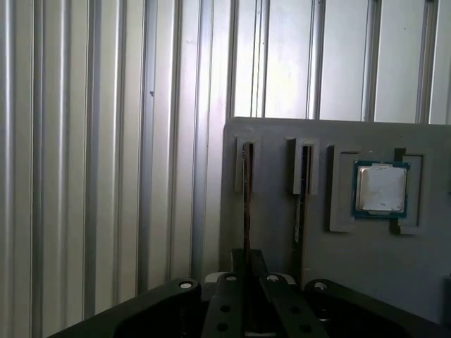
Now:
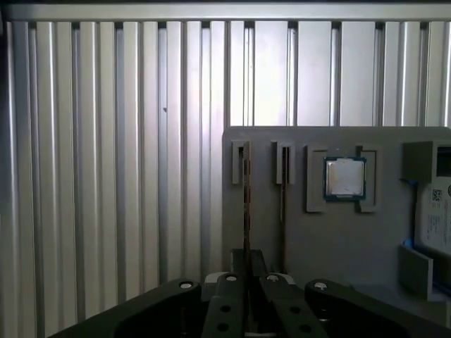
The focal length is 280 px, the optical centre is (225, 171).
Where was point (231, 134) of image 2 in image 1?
[235, 127]
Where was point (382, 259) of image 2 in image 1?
[423, 295]
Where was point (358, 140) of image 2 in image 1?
[399, 141]
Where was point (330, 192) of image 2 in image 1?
[360, 207]
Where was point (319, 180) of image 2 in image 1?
[348, 191]
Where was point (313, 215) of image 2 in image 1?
[338, 235]
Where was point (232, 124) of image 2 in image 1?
[236, 114]
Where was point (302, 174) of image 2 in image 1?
[325, 182]
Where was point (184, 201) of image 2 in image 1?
[172, 211]
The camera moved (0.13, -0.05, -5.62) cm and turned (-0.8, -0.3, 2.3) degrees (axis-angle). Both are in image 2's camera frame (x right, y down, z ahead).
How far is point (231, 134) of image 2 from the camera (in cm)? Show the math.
Match in image 1: (235, 127)
Lens distortion: small
Corrected for the turn = (235, 127) rotated by (0.8, 0.3, -2.3) degrees = (235, 123)
Parallax in y = 123 − 134 = -11 px
Pixels from centre = 123 − 171 = -48 px
Depth = (focal length × move down − pixels from centre × move ahead) ÷ parallax = (280 × (-0.05) − (-48) × (-5.62)) ÷ (-11) = (-14 − 269.76) ÷ (-11) = -283.76 ÷ (-11) = 25.8 cm
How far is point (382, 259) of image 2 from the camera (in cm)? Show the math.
Match in image 1: (423, 295)
Lens distortion: small
Corrected for the turn = (423, 295) rotated by (0.8, 0.3, -2.3) degrees = (429, 283)
Parallax in x = 429 − 382 = 47 px
Pixels from centre = 429 − 225 = 204 px
Depth = (focal length × move right − pixels from centre × move ahead) ÷ parallax = (280 × 0.13 − 204 × (-5.62)) ÷ 47 = (36.4 − (-1146.48)) ÷ 47 = 1182.88 ÷ 47 = 25.2 cm
